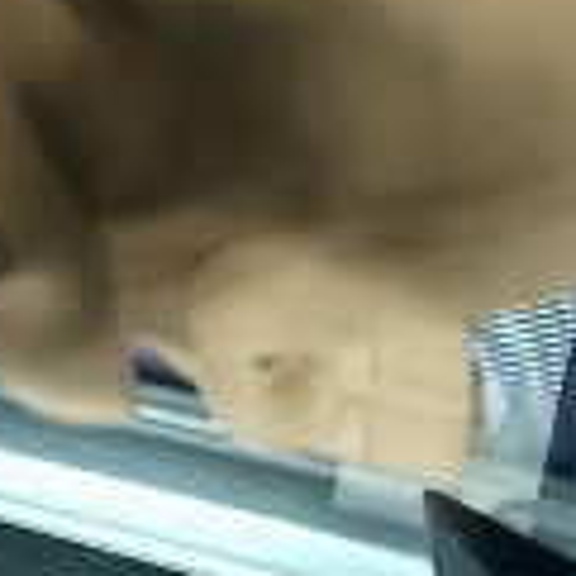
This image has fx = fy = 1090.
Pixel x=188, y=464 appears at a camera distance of 30.6 cm.
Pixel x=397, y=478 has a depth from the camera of 28.0 cm.
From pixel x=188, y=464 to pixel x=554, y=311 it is 12.7 cm.
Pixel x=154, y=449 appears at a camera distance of 30.5 cm.
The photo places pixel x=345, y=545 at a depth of 31.5 cm.
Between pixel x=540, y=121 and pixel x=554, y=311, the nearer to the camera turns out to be pixel x=540, y=121.
